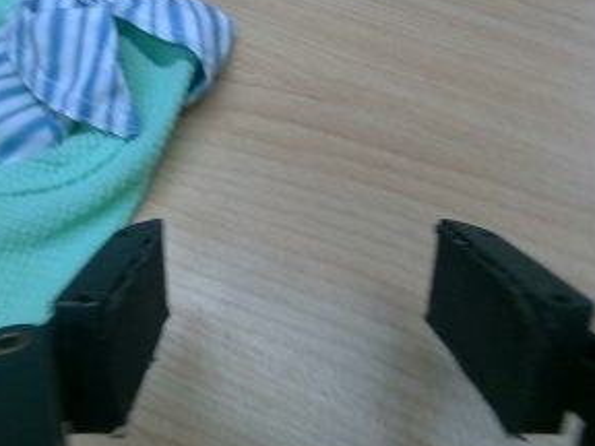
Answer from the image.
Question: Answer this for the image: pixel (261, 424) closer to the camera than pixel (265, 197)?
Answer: Yes

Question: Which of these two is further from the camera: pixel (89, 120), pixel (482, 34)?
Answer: Pixel (482, 34)

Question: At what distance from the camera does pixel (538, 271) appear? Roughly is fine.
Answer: Approx. 8cm

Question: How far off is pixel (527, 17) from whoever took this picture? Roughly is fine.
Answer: Approx. 18cm

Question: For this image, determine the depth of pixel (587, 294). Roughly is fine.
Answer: Approx. 12cm

